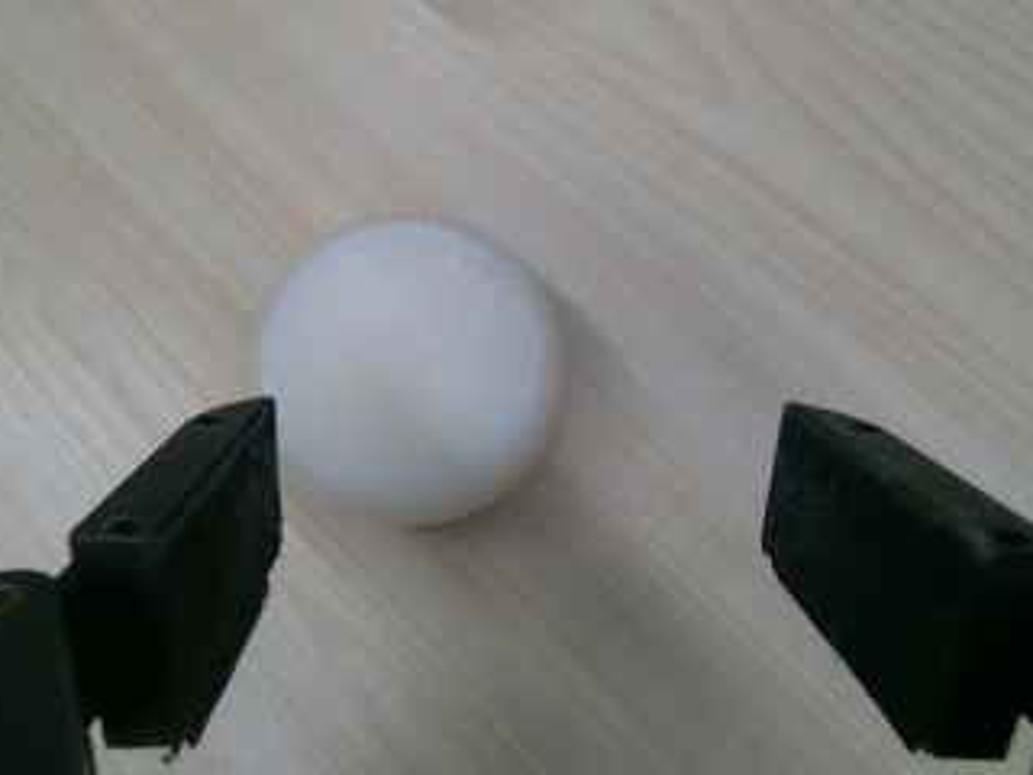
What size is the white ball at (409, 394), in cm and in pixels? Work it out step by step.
Real size ≈ 6.3 cm
Opposite edges: (409, 217), (409, 524)
Size in pixels = 524 - 217 = 307 px
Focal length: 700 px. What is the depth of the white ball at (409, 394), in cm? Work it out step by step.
Depth = focal length * real size / size in pixels = 700 * 6.3 / 307 = 14.4 cm
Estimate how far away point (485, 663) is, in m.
0.162
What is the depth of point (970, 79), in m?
0.188
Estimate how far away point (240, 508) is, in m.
0.083
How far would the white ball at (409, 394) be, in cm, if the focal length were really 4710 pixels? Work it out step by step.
Depth = focal length * real size / size in pixels = 4710 * 6.3 / 307 = 96.7 cm
